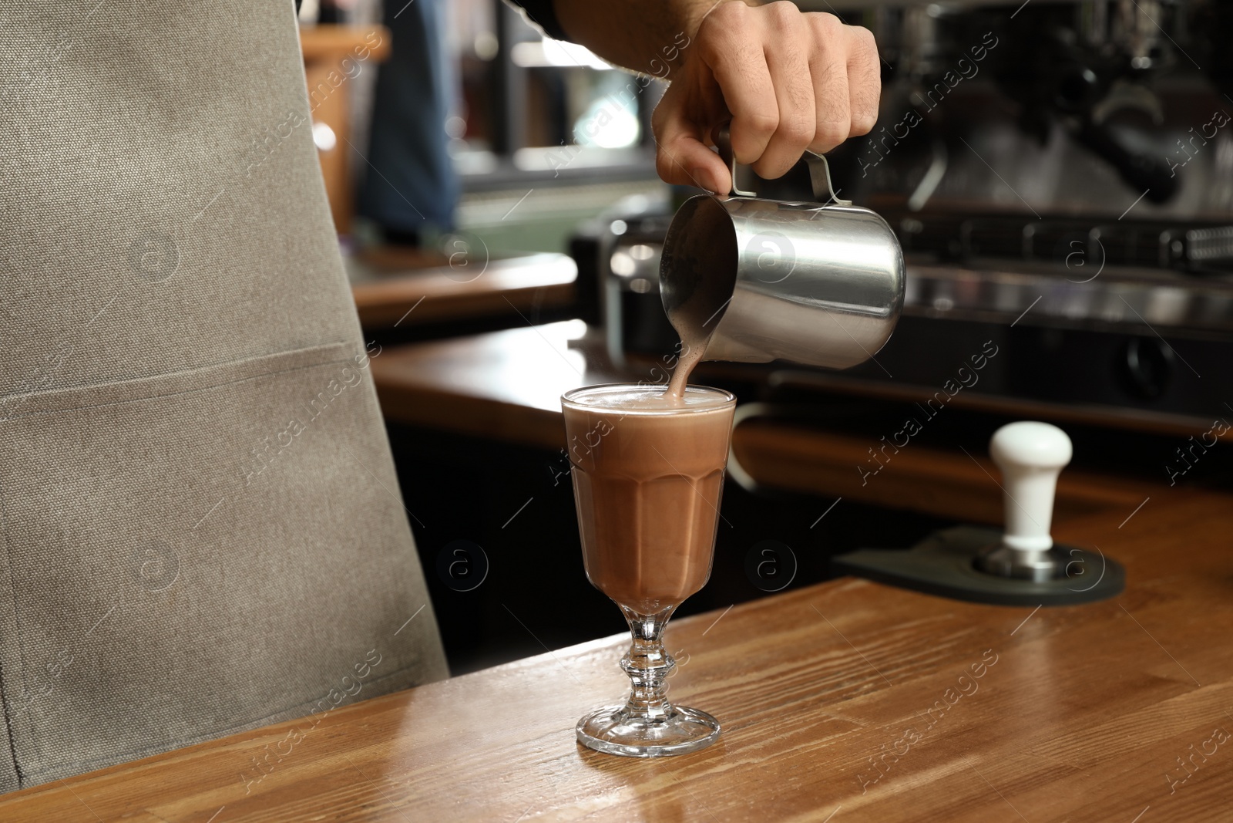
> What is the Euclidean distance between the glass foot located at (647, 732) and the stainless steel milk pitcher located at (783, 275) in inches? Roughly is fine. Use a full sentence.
As the crow flies, the glass foot located at (647, 732) to the stainless steel milk pitcher located at (783, 275) is 10 inches.
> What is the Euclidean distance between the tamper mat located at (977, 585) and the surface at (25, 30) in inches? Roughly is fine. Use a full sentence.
As the crow flies, the tamper mat located at (977, 585) to the surface at (25, 30) is 24 inches.
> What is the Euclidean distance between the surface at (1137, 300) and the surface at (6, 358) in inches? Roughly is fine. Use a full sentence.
As the crow flies, the surface at (1137, 300) to the surface at (6, 358) is 32 inches.
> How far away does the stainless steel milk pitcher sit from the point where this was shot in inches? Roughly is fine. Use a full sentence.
From the look of it, the stainless steel milk pitcher is 43 inches from the camera.
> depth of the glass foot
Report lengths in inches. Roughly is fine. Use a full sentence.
The range from the camera to the glass foot is 39 inches.
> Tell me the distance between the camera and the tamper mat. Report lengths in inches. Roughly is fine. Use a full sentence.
In camera coordinates, the tamper mat has a depth of 47 inches.
